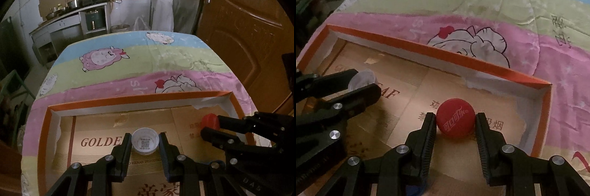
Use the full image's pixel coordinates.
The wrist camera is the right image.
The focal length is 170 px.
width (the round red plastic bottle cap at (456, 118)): 1.1 inches
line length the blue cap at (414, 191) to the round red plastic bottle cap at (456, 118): 2.5 inches
